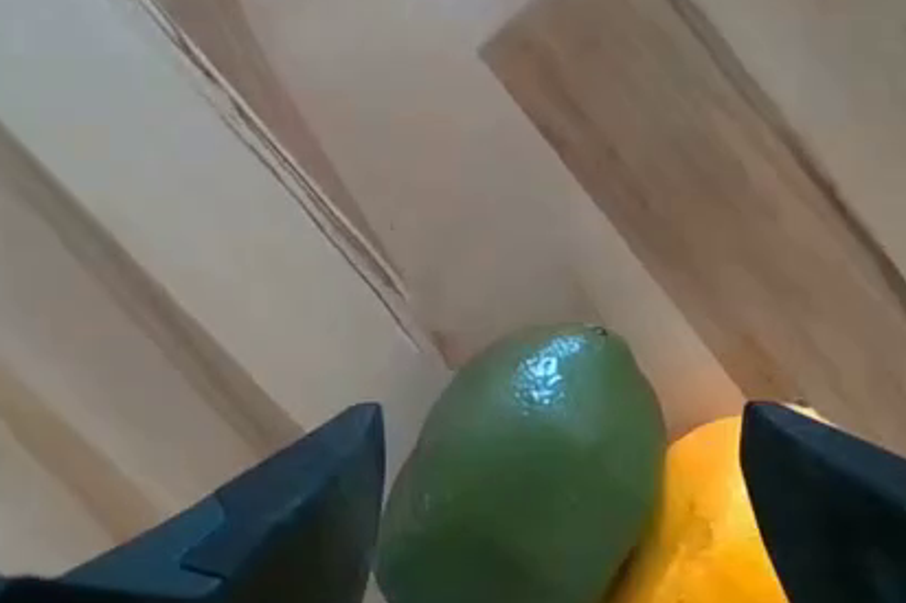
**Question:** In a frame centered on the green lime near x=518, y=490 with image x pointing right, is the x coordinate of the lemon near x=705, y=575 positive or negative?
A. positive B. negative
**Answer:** A

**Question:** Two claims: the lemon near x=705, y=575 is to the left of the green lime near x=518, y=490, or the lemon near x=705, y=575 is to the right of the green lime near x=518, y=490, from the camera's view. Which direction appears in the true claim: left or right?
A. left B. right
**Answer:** B

